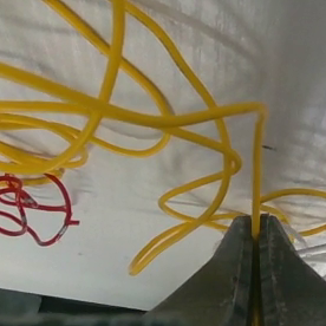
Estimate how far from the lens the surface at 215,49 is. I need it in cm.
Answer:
10.6 centimeters or so.
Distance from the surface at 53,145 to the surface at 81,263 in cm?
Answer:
Roughly 10.2 centimeters in a straight line.
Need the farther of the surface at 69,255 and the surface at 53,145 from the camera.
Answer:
Probably the surface at 69,255.
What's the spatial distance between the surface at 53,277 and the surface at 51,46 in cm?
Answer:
Roughly 17.8 centimeters.
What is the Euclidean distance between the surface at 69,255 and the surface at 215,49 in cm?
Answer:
Straight line: 15.4 centimeters.
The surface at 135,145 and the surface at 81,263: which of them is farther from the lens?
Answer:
That's the surface at 81,263.
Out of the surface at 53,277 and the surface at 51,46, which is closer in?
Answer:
That's the surface at 51,46.
